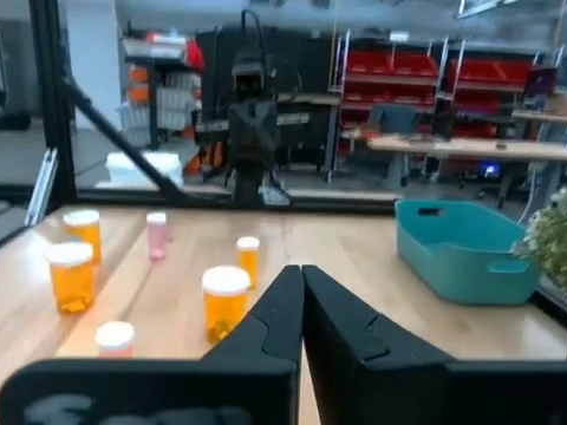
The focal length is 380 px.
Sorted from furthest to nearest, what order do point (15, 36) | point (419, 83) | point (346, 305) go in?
point (419, 83), point (15, 36), point (346, 305)

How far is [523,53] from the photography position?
3.897 meters

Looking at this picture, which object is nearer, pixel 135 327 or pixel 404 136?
pixel 135 327

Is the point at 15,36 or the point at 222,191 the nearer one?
the point at 222,191

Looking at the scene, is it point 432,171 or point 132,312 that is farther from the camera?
point 432,171

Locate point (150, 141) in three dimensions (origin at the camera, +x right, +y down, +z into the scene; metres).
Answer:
(-0.891, -0.478, 2.514)

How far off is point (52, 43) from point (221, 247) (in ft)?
1.529

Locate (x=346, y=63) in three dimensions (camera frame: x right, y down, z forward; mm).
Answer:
(602, -1438, 3720)

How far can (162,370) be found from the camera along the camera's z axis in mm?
34

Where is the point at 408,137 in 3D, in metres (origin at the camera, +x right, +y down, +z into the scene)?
(0.846, -0.512, 2.662)

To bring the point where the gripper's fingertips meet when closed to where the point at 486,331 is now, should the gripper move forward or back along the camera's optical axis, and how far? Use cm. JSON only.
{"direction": "forward", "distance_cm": 32.2}

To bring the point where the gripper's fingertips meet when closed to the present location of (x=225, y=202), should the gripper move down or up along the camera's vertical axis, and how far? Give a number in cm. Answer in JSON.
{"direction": "up", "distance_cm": 3.9}

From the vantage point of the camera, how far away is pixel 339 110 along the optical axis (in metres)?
3.669

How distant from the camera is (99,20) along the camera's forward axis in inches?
141.60

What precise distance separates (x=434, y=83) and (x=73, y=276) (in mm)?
4061

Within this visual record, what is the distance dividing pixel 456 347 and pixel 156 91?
2489 millimetres

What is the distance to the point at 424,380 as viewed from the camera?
41 mm

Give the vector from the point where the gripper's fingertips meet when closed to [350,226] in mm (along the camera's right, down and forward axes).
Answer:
(121, 7, 623)

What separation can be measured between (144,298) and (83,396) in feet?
1.441

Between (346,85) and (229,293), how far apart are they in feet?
12.223

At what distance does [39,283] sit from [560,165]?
3.149 m

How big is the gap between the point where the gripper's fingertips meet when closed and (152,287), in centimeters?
39.9

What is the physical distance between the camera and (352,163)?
357.3cm

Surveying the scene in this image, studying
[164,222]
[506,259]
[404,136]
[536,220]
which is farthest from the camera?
[404,136]

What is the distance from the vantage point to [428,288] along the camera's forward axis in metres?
0.513

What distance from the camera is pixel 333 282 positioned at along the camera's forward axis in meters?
0.093

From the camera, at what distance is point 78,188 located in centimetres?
76.1
